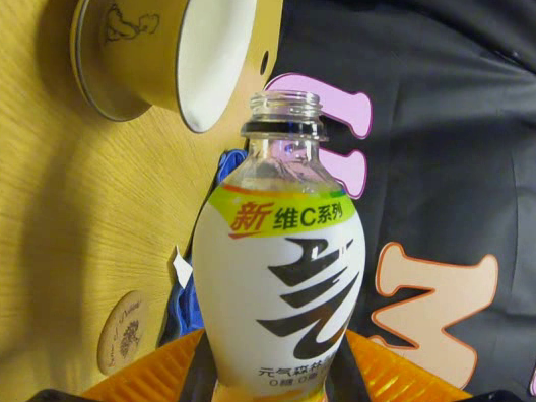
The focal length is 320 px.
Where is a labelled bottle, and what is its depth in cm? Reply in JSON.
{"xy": [279, 224], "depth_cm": 7.9}
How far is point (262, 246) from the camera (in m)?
0.08
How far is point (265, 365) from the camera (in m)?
0.09
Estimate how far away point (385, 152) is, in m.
0.67
